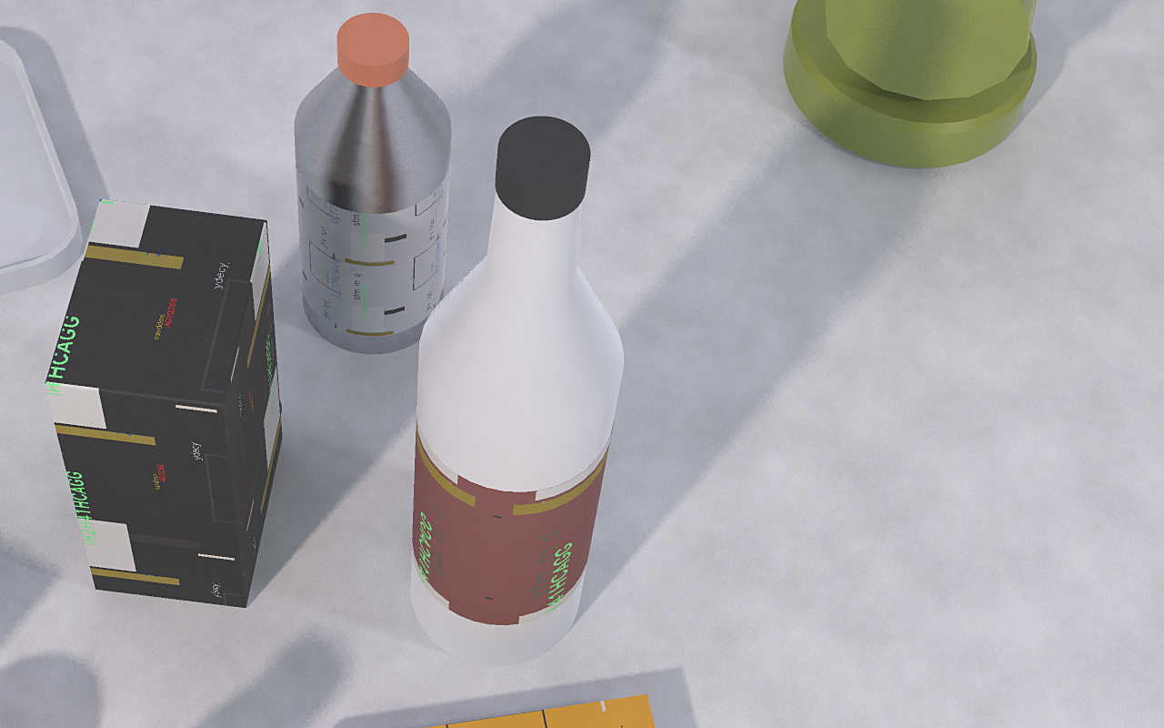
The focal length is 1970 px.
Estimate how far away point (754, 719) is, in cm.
85.5
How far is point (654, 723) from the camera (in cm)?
82.7
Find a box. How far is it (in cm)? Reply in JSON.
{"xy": [170, 400], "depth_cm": 72.9}
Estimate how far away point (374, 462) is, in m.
0.911
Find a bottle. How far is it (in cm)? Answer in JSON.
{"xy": [372, 192], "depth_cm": 84.4}
